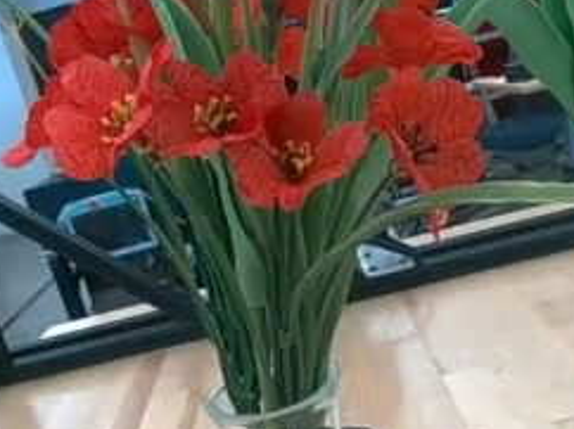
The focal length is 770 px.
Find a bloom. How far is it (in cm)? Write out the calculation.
Location: (304, 155)
Opposite edges: (266, 120), (323, 184)
Apparent span = sqrt((323 - 266)^2 + (184 - 120)^2) = 86 px
Actual span: about 1.9 cm
Distance = focal length * actual span / apparent span = 770 * 1.9 / 86 = 17.0 cm
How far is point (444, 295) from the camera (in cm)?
70.9
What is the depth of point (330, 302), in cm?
22.1
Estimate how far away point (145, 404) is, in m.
0.645
